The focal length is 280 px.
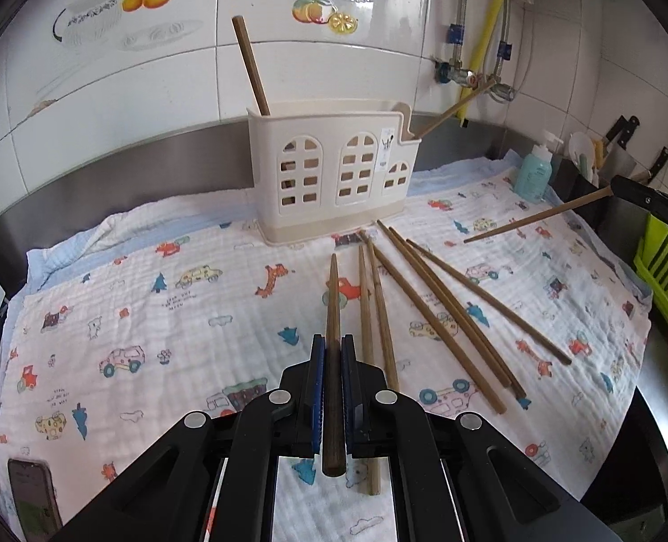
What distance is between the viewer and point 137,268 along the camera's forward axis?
0.252 metres

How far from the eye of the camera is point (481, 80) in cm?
40.2

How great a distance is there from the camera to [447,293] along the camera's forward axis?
0.250 m

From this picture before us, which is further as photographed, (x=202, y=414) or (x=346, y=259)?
(x=346, y=259)

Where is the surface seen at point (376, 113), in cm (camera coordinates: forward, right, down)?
(23.0, 4.0, -15.0)

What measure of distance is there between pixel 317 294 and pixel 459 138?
1.523ft

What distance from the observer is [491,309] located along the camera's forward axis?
9.65 inches

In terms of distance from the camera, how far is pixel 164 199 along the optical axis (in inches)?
11.83

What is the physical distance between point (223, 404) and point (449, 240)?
11.99 inches

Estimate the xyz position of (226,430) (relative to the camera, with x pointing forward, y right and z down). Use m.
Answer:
(0.069, -0.033, 0.049)

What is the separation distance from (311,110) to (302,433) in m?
0.293

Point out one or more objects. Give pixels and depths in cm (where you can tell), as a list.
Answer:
- phone [31, 498]
- teal soap bottle [532, 176]: 42.9 cm
- cream utensil holder [331, 176]: 26.3 cm
- green rack [665, 270]
- cartoon-print cloth [152, 324]: 20.6 cm
- dark wooden chopstick [333, 297]

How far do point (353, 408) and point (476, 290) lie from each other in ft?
0.764

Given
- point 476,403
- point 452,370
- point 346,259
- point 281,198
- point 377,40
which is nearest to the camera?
point 476,403

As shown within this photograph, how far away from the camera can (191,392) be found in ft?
0.555

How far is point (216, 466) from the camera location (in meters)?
0.060

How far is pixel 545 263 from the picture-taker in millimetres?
308

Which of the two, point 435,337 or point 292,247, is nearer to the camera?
point 435,337
